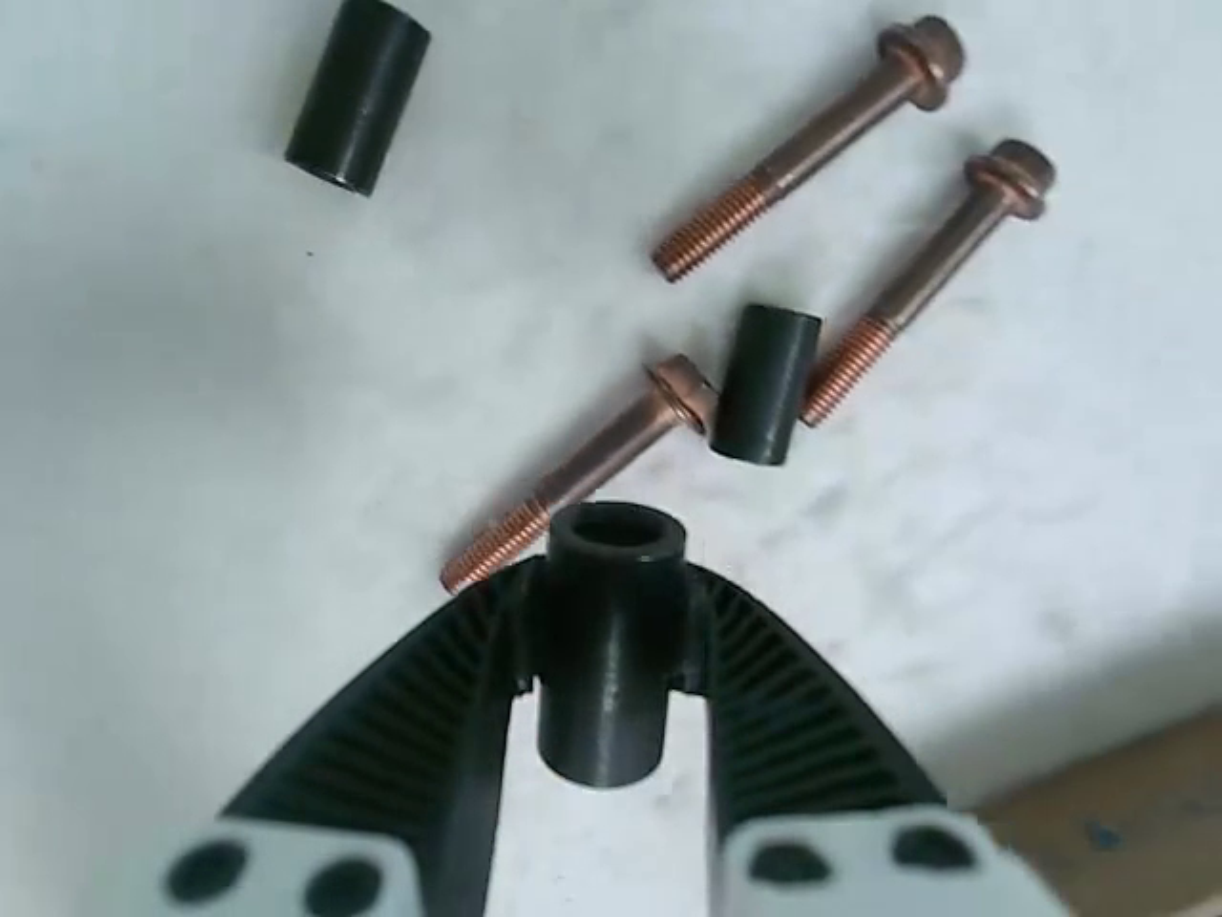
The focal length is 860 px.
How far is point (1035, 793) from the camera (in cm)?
23.4
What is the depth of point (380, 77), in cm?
16.1
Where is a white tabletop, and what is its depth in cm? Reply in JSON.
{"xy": [193, 383], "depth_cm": 18.3}
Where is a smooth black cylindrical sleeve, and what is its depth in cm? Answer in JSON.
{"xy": [611, 690], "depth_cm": 12.2}
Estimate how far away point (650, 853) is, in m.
0.222
